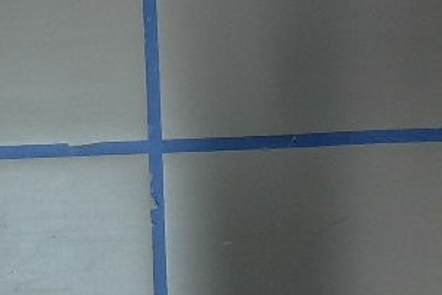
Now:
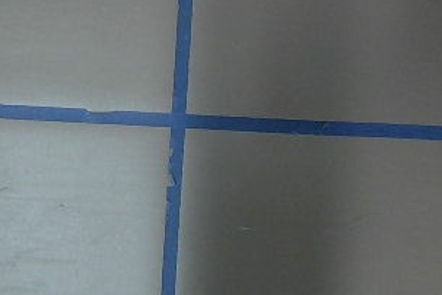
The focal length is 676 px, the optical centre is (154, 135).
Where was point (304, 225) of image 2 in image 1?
[283, 235]
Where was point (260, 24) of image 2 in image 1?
[222, 49]
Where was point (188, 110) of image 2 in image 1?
[164, 136]
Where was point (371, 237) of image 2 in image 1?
[348, 240]
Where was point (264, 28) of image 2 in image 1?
[227, 53]
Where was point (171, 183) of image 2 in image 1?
[154, 206]
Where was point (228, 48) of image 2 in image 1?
[195, 75]
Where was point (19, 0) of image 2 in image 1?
out of view
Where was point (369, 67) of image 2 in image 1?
[329, 80]
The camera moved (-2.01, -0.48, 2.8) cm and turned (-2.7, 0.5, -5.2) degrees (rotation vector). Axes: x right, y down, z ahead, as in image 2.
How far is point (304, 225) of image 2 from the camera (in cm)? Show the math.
Same point in image 1: (283, 235)
Lens distortion: small
With the camera's turn undone = (283, 235) rotated by (2.7, -0.5, 5.2) degrees = (268, 213)
Disparity in x = 268 − 304 = -36 px
Pixels from centre = 268 − 154 = 114 px
Depth = (focal length × move right − pixels from centre × move ahead) / disparity = (676 × (-2.01) − 114 × 2.8) / (-36) = (-1358.76 − 319.2) / (-36) = -1677.96 / (-36) = 46.6 cm
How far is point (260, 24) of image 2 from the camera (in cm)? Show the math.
Same point in image 1: (222, 49)
Lens distortion: small
With the camera's turn undone = (222, 49) rotated by (2.7, -0.5, 5.2) degrees = (226, 23)
Disparity in x = 226 − 260 = -34 px
Pixels from centre = 226 − 154 = 72 px
Depth = (focal length × move right − pixels from centre × move ahead) / disparity = (676 × (-2.01) − 72 × 2.8) / (-34) = (-1358.76 − 201.6) / (-34) = -1560.36 / (-34) = 45.9 cm
